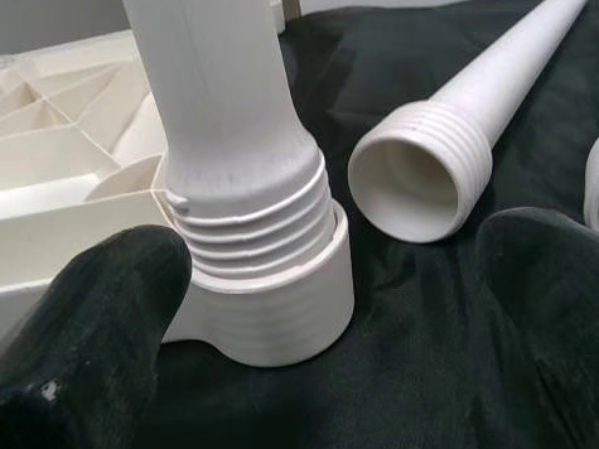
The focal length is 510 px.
farther-by the point at column 192, row 337 vs the standing leg seen at column 216, row 81 (centimeters) = 5.5
farther-by the point at column 232, row 379 vs the point at column 138, row 392 (centimeters) = 8.5
farther-by the point at column 430, row 255 vs the point at column 213, row 178 (centimeters) = 6.7
farther-by the point at column 378, row 357 vs the point at column 534, row 232 (centimeters) = 7.4
d(the point at column 192, row 337, the standing leg seen at column 216, row 81) (centimeters) = 9.2
Euclidean distance the point at column 534, row 232 to the point at column 213, row 178 (centimeters) = 7.8
